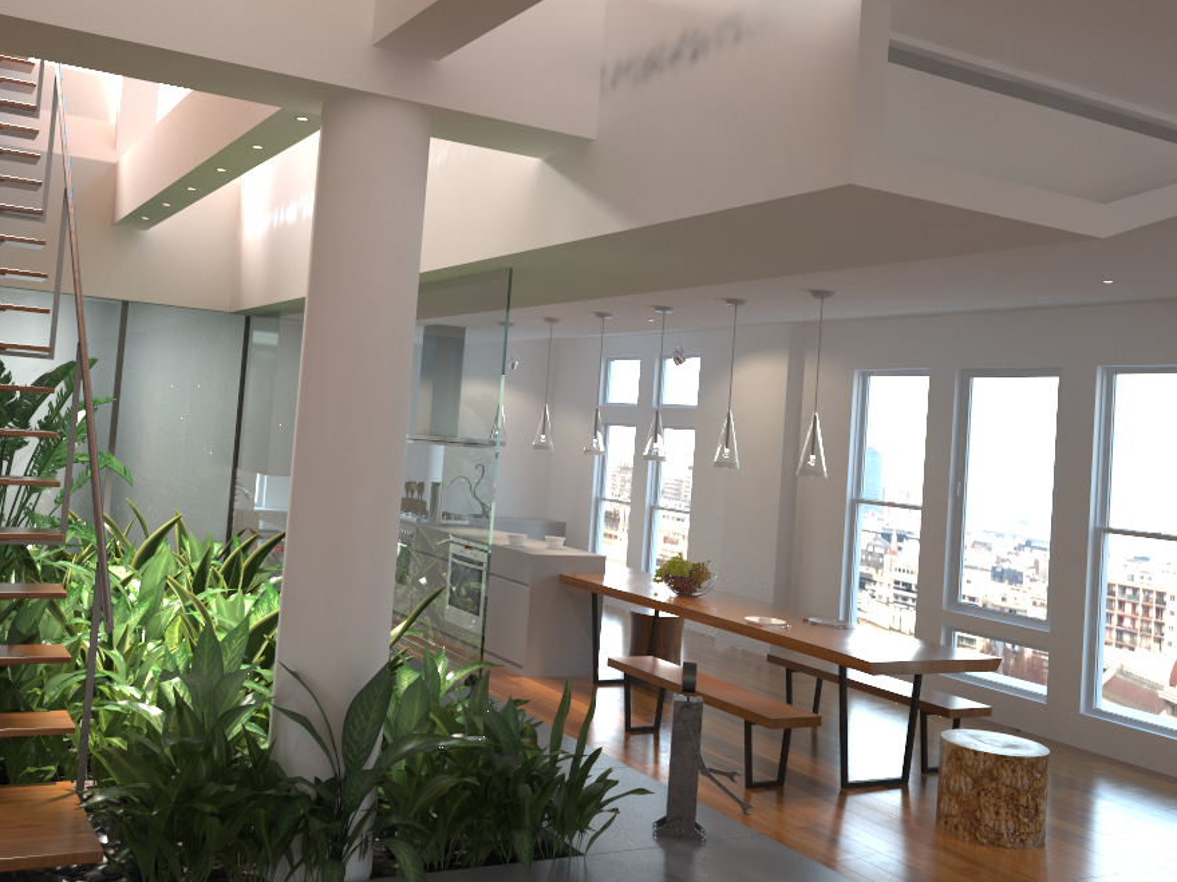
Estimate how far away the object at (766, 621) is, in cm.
655.6
